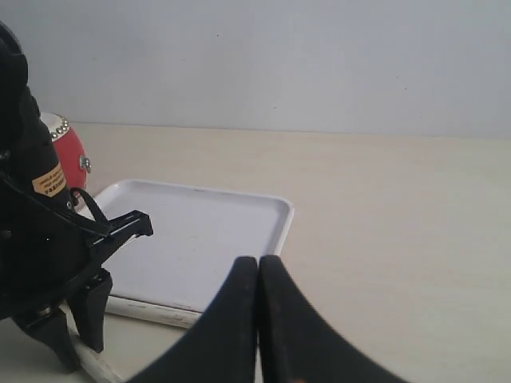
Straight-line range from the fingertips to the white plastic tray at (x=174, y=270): 0.30 meters.
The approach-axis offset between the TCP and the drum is 0.37 meters.
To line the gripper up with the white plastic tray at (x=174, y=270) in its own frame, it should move 0.08 meters to the left and 0.16 meters down.
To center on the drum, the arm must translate left.
